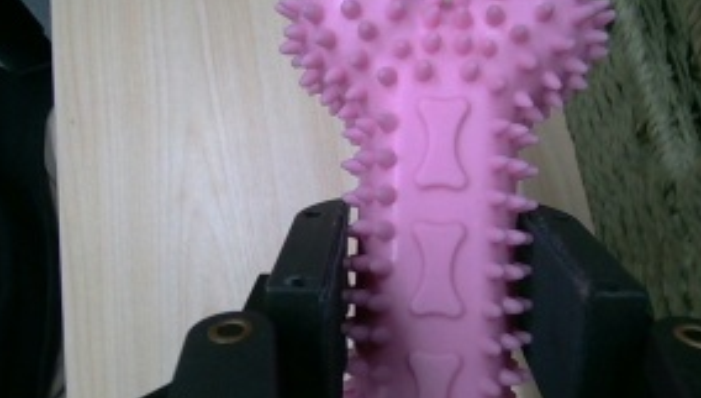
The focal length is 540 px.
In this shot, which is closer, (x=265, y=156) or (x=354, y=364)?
(x=354, y=364)

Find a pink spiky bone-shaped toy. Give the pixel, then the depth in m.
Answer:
(447, 203), 0.073 m

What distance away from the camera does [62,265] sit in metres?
0.255

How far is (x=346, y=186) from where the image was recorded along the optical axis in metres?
0.241

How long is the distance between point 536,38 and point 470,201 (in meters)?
0.024

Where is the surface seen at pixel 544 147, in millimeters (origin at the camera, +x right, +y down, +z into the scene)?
(84, -22, 229)

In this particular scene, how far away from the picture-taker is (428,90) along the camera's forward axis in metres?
0.074

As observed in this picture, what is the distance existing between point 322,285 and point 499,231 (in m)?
0.025

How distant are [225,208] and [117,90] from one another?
0.088 metres

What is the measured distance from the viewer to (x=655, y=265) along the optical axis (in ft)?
0.558

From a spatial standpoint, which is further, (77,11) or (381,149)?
(77,11)

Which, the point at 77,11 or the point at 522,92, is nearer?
the point at 522,92

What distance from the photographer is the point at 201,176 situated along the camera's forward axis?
0.834 ft

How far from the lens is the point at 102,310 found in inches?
9.70

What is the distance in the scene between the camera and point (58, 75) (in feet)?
0.924

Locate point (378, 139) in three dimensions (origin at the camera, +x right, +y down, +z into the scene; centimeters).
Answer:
(0.4, -0.8, 7.6)

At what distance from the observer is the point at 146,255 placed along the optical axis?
249 millimetres
